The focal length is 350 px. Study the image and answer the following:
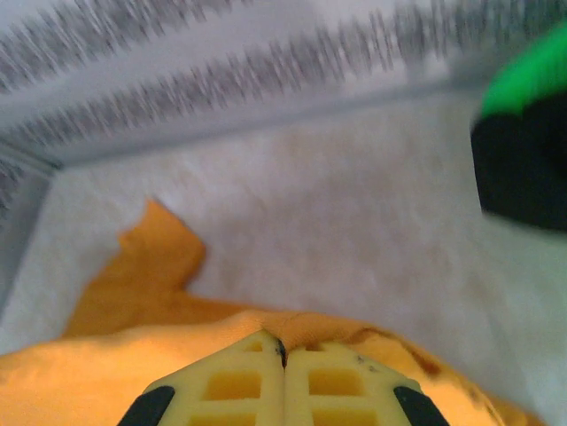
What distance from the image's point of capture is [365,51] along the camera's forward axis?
40.0cm

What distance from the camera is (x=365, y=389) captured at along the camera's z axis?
0.212 ft

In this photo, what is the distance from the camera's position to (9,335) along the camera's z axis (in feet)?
1.966

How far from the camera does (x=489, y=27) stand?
35.3 cm

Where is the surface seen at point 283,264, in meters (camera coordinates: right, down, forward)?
(0.000, 0.057, 0.421)

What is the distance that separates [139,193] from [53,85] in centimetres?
20.2

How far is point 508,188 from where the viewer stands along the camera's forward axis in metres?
0.259

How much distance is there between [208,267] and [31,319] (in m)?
0.368

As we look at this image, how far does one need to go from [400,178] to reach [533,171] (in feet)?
0.517

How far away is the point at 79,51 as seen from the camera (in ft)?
1.485

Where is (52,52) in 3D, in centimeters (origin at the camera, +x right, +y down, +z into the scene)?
(-30.8, -21.8, 46.0)

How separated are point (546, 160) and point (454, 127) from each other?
0.504 feet

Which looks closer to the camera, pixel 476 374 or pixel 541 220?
pixel 541 220

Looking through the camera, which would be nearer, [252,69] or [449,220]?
[449,220]

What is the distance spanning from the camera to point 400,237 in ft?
1.221

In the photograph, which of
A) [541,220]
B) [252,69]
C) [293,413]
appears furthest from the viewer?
[252,69]

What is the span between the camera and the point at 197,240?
0.487m

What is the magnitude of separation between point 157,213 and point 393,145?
36.1 cm

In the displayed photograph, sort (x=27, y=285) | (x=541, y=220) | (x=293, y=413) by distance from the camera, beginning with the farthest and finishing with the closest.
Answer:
(x=27, y=285), (x=541, y=220), (x=293, y=413)

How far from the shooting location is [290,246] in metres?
0.426

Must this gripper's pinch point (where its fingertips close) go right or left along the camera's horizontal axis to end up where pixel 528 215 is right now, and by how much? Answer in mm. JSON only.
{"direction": "right", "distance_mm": 178}

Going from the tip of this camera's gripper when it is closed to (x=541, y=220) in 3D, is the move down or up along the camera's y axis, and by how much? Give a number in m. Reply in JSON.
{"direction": "up", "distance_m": 0.033}

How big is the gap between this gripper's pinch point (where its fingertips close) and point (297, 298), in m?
0.310

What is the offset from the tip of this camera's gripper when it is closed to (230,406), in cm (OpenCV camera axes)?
(-1.0, -0.3, -3.5)

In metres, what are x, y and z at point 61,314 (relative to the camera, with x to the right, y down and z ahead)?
(-0.360, 0.158, 0.560)

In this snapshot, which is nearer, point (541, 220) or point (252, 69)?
point (541, 220)

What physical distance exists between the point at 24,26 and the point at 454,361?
606 mm
